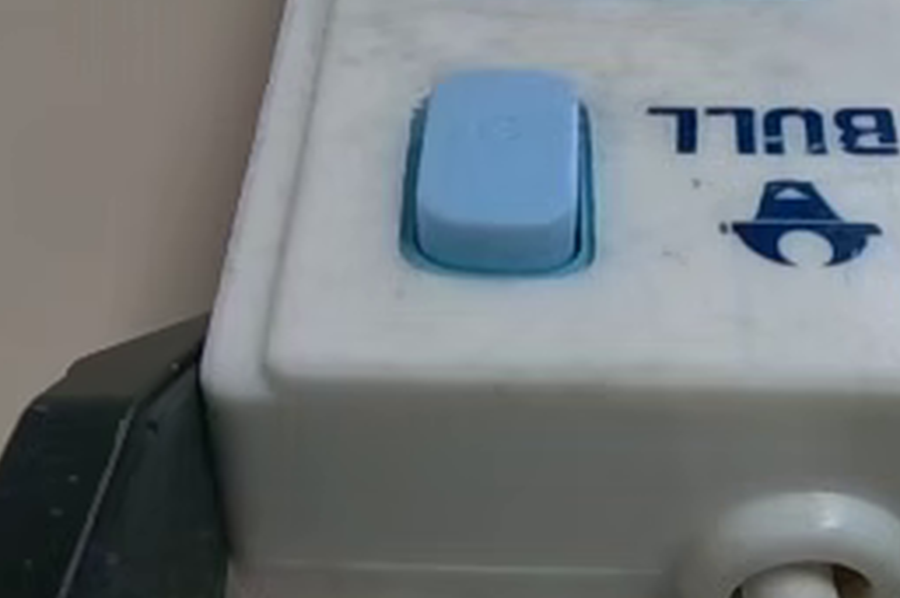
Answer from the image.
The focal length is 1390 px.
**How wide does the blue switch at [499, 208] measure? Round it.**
1 centimeter

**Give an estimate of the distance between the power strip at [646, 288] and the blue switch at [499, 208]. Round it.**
1 centimeter

